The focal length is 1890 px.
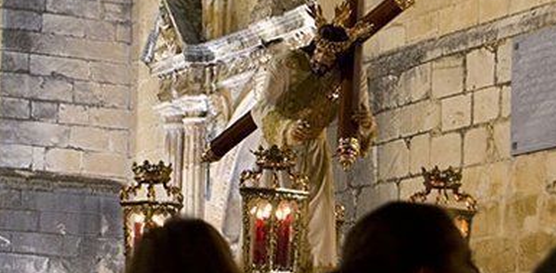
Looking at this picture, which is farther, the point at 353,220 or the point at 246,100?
the point at 246,100

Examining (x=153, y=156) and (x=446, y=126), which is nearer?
(x=446, y=126)

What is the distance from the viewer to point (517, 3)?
933cm

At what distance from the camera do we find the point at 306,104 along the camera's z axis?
905 cm

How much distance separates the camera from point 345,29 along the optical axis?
28.1 feet

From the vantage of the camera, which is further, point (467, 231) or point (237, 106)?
point (237, 106)

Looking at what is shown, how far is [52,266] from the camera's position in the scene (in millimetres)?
14504

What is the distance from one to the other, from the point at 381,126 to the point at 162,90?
3.47 meters

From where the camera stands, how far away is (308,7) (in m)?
10.1

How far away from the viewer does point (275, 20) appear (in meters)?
11.8

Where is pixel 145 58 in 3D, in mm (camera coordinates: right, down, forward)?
(-964, -566, 13726)

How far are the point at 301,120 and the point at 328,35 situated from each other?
655mm

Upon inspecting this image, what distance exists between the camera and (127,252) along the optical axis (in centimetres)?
824

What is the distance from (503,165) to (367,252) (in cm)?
593

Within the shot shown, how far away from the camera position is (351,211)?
10.4 m

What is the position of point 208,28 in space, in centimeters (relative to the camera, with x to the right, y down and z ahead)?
(-48, -75, 1314)

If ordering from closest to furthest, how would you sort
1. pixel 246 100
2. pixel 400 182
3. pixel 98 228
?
pixel 400 182 → pixel 246 100 → pixel 98 228

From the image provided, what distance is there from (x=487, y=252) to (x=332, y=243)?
85 cm

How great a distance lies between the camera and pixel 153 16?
1450 cm

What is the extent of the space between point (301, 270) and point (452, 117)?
1.77m

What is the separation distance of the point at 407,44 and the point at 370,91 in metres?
0.43

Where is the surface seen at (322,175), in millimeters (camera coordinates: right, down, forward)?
(218, 190, 9177)

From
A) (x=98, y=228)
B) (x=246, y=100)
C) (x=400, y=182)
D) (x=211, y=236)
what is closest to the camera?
(x=211, y=236)
